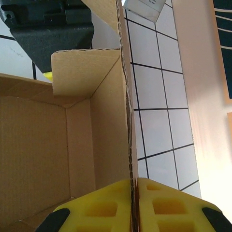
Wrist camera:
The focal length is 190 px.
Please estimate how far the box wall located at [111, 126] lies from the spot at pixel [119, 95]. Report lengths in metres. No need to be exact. approximately 0.03 metres
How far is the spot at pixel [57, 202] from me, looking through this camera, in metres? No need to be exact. approximately 0.26 metres
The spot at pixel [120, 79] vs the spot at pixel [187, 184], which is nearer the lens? the spot at pixel [120, 79]
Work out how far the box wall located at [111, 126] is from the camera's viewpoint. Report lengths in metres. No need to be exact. approximately 0.18 metres
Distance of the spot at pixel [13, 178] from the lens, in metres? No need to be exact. approximately 0.23 metres
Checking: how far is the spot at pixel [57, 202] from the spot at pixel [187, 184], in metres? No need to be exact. approximately 0.34 metres
